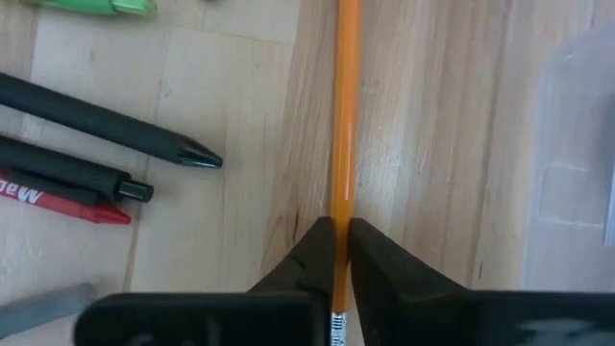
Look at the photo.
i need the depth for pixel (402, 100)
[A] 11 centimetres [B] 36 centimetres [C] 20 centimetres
A
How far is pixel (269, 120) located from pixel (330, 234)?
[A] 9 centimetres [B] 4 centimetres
B
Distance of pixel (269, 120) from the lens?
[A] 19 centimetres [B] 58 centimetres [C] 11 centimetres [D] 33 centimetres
C
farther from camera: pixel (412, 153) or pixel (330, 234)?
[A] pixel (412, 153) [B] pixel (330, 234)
A
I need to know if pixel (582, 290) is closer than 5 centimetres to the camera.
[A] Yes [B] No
B
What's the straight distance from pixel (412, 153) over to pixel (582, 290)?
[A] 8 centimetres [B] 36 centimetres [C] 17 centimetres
A
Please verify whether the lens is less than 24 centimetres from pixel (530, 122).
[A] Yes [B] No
A
